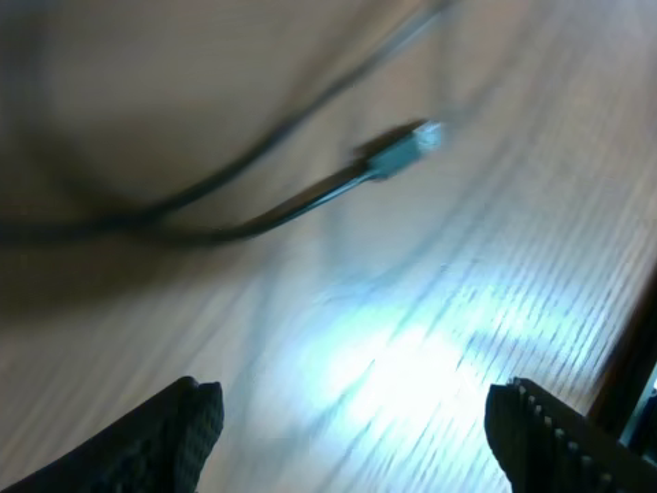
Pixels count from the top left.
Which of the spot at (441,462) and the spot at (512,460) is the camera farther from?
The spot at (441,462)
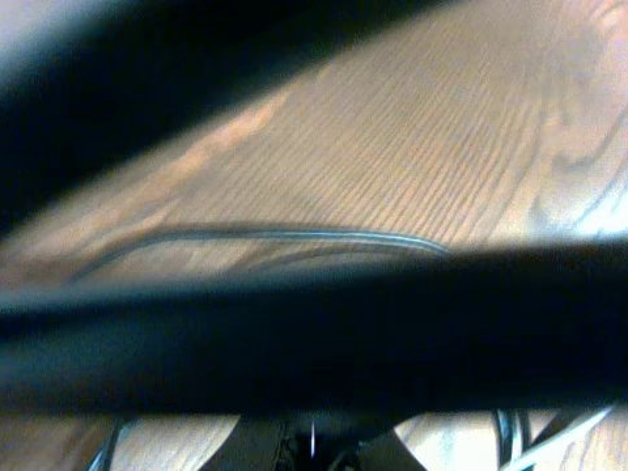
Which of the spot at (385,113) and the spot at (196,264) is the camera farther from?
The spot at (385,113)
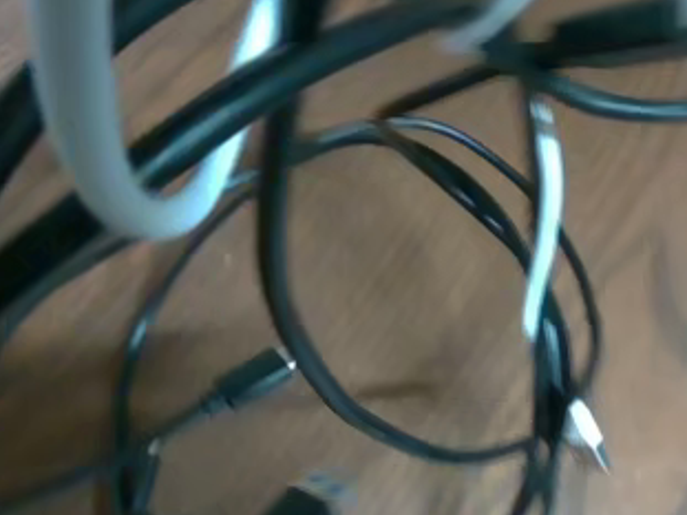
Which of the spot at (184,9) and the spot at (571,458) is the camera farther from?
The spot at (184,9)
